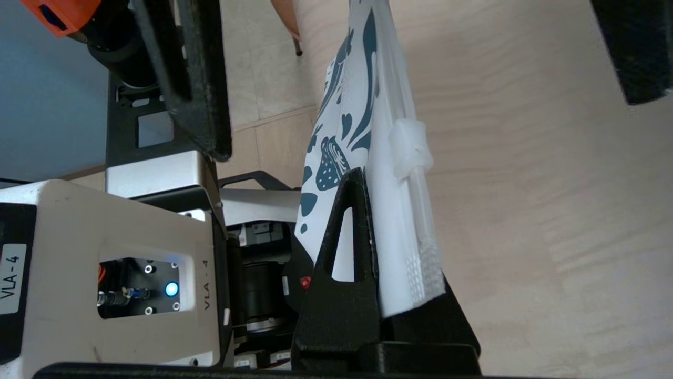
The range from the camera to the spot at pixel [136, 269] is 459 mm.
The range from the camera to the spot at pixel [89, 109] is 970 mm.
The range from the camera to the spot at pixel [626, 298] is 203 mm.
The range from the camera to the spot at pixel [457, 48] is 275 mm.
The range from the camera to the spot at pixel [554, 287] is 214 mm.
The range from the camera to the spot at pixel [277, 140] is 1232 mm.
